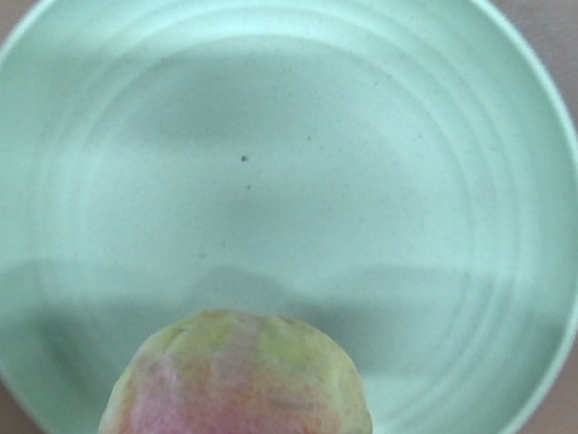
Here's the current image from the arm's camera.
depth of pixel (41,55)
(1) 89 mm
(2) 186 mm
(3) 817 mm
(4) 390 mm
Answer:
2
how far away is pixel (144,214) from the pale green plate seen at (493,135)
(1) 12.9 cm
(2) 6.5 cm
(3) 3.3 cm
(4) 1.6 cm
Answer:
1
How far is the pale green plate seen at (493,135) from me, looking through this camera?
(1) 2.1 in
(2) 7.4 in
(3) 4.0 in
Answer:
2
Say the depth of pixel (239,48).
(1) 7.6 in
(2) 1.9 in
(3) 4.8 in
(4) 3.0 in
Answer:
1
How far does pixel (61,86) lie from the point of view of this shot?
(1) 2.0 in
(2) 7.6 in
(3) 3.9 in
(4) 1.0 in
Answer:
2
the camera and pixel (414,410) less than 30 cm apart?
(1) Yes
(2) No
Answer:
1
